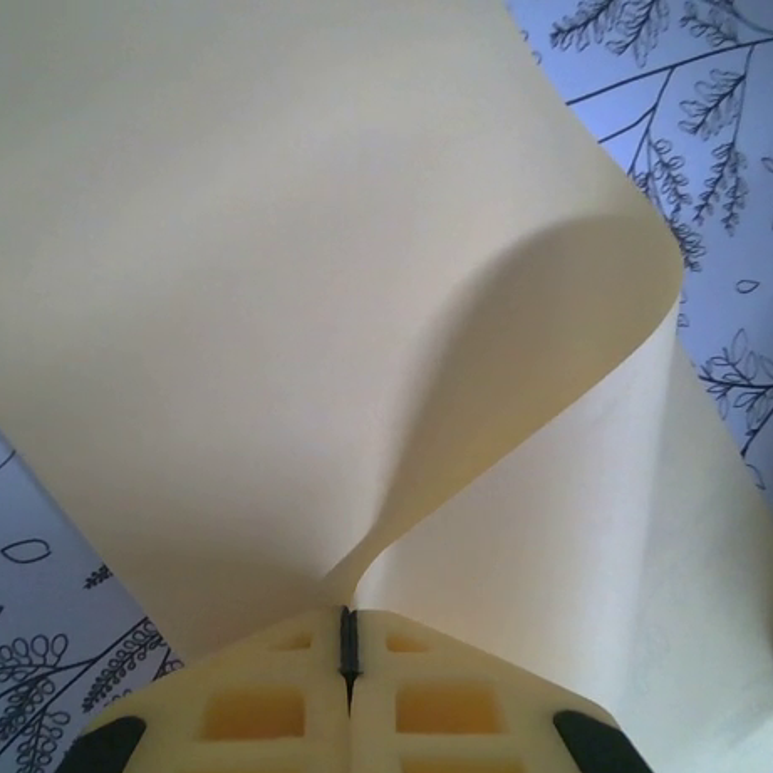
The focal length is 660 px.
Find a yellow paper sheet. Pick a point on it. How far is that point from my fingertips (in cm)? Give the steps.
Where the fingertips would meet: pixel (348, 642), depth ≈ 9.4 cm
Yellow paper sheet: pixel (287, 275), depth ≈ 9.3 cm
Forward = object depth − fingertip depth = 9.3 − 9.4 = -0.1 cm
Right of the fingertips ≈ -0.9 cm
Down from the fingertips ≈ -5.3 cm
Distance = √(forward² + right² + down²) = √((-0.1)² + (-0.9)² + (-5.3)²) = 5.4 cm
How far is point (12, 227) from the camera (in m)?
0.082
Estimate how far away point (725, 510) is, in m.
0.122
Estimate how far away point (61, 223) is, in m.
0.083
